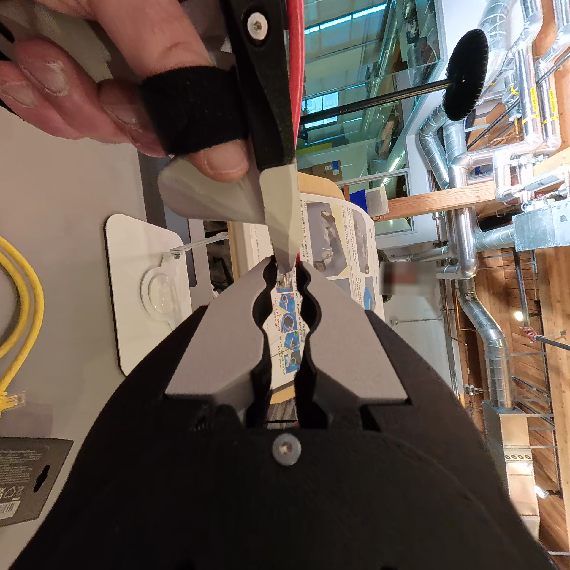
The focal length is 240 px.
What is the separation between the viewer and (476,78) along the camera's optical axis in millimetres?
1293

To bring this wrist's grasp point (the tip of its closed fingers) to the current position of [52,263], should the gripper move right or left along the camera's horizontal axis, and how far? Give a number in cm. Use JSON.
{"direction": "left", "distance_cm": 23.7}

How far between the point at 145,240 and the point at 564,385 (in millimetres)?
3667

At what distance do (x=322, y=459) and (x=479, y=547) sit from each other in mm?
26

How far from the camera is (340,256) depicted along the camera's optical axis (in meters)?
0.423

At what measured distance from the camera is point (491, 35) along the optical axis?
2112mm

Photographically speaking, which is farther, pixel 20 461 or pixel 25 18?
pixel 20 461

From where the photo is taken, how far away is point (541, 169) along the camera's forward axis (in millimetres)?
2056

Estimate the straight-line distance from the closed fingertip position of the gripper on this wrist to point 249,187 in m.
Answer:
0.060

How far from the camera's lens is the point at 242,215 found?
0.107m

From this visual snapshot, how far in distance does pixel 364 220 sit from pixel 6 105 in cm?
51.4

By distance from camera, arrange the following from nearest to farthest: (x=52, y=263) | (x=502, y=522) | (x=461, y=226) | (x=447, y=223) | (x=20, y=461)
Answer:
(x=502, y=522)
(x=20, y=461)
(x=52, y=263)
(x=461, y=226)
(x=447, y=223)

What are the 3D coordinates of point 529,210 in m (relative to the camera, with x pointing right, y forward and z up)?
(1.995, 1.949, 0.606)

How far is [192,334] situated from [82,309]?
26.7 cm

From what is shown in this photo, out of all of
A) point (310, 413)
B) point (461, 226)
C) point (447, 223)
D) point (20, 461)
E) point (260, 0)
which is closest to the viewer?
point (260, 0)

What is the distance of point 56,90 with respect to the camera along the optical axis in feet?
0.290

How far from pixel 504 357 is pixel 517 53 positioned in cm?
288.9

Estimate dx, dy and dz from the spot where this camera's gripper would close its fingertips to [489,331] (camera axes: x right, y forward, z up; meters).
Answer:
(2.340, 2.586, -0.543)

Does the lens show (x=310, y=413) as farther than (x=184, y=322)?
Yes

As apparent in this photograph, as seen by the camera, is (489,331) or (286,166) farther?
(489,331)

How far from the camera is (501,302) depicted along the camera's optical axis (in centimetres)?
344.0

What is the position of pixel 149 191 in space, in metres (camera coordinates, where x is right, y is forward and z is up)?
(-0.225, 0.397, 0.155)

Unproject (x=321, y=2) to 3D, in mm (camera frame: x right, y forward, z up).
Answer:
(675, 4403, 5201)

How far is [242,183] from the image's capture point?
0.100m

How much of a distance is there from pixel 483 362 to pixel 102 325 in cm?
459.4

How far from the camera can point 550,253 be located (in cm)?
231.2

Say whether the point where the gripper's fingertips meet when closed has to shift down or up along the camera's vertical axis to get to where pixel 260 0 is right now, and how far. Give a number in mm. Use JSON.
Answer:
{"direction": "up", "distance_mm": 63}
